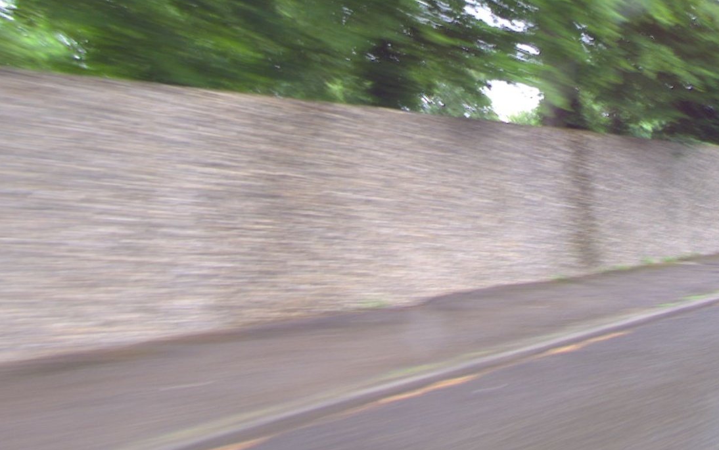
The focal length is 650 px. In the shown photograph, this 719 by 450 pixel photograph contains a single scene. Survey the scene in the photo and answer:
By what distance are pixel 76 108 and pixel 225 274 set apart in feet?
6.39

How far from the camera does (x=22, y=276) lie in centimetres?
515

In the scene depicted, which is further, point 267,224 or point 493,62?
point 493,62

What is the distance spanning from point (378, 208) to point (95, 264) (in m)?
3.15

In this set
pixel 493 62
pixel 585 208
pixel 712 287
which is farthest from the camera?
pixel 585 208

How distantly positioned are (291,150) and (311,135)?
297mm

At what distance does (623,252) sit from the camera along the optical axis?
10.8 meters

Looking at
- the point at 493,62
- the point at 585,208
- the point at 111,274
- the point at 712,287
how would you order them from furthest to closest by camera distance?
the point at 585,208 → the point at 712,287 → the point at 493,62 → the point at 111,274

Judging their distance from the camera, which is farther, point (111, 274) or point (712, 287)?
point (712, 287)

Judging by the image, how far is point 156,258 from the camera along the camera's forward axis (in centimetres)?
583

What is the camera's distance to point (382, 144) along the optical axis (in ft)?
24.6

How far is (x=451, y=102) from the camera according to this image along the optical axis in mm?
46020

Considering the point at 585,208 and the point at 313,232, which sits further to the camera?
the point at 585,208

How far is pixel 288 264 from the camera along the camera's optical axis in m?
6.70

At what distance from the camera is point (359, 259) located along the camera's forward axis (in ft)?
23.9

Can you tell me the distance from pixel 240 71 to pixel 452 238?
11.1 feet

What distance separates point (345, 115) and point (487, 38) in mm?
2635

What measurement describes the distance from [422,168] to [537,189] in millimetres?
2327

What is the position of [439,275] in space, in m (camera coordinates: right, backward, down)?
(0.98, -8.06, 0.60)

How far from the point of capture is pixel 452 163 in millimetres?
8258

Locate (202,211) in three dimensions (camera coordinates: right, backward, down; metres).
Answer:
(-1.47, -6.14, -0.12)

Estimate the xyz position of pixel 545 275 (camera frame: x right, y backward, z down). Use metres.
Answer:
(2.66, -9.37, 0.68)

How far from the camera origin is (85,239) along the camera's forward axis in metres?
5.48
